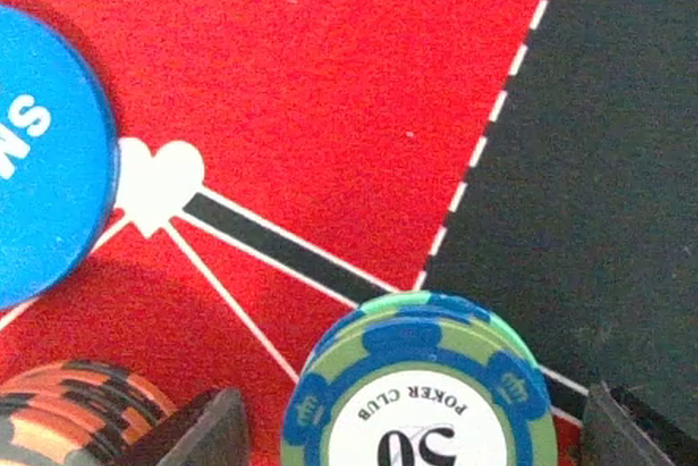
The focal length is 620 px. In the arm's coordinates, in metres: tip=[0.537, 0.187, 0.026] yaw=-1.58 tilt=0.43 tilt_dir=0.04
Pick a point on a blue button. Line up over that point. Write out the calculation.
Blue button: at (7, 126)
Where the gripper would land: (413, 424)
Error right in the picture ≈ -0.062 m
Error up in the picture ≈ 0.045 m
Picture right, in the arm's axes = (cos(yaw), sin(yaw)) = (cos(-1.58), sin(-1.58)) = (-0.009, -1.000)
Picture up, in the arm's axes = (-sin(yaw), cos(yaw)) = (1.000, -0.009)
Move = error right × picture right + error up × picture up = -0.062 × (-0.009, -1.000) + 0.045 × (1.000, -0.009) = (0.046, 0.062) m
Target = tip + move = (0.537, 0.187) + (0.046, 0.062) = (0.583, 0.249) m
Length of the move = √(0.046² + 0.062²) = 0.077 m
Lined up already (within 0.02 m)? 0.077 ≥ 0.02, so no
